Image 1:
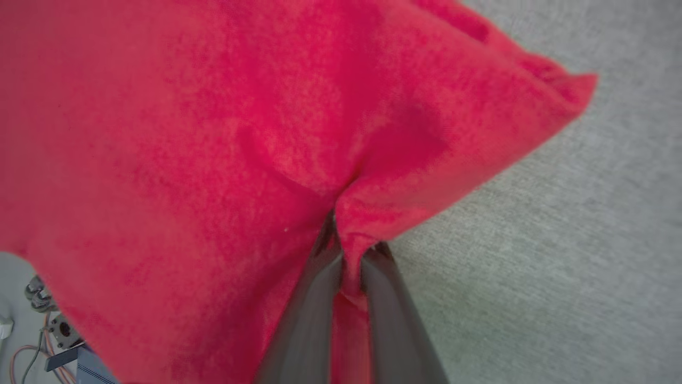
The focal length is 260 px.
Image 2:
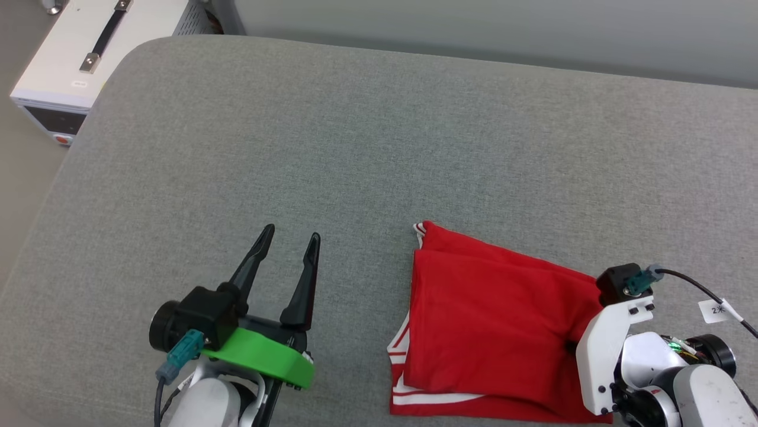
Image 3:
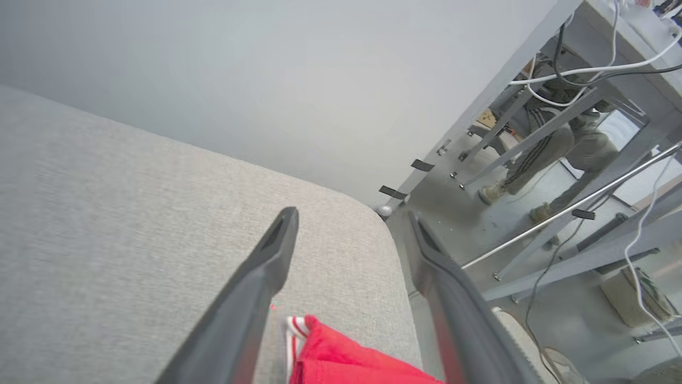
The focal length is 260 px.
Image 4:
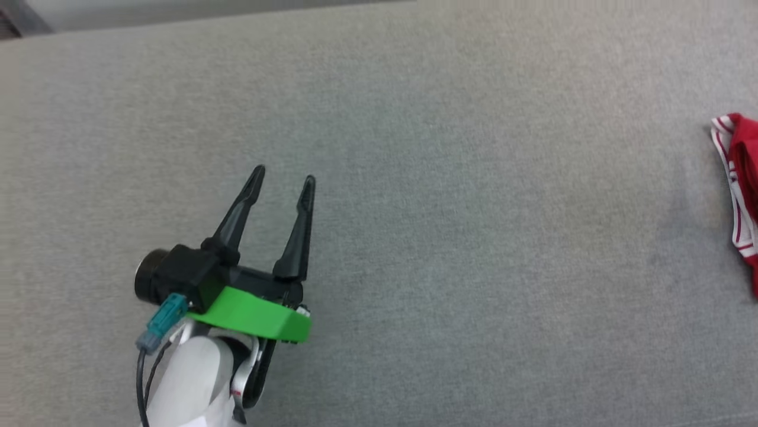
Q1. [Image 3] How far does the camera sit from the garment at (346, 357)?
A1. approx. 21.7 cm

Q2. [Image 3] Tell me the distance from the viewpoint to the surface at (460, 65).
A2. approx. 40.0 cm

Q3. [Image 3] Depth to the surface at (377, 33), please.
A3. approx. 37.8 cm

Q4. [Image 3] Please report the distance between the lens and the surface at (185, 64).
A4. approx. 42.8 cm

